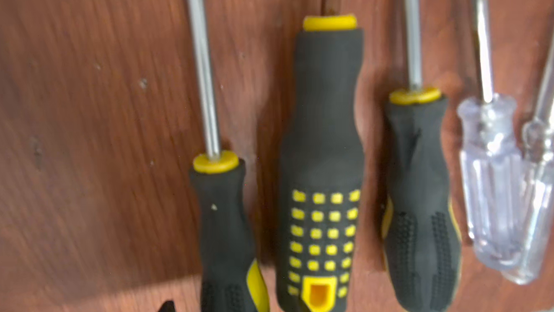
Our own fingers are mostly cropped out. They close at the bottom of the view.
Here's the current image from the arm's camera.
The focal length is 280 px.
Reaching the black-and-yellow screwdriver at (321, 149) means the fingers travel 1.0 inches to the right, 2.0 inches up and 0.4 inches forward.
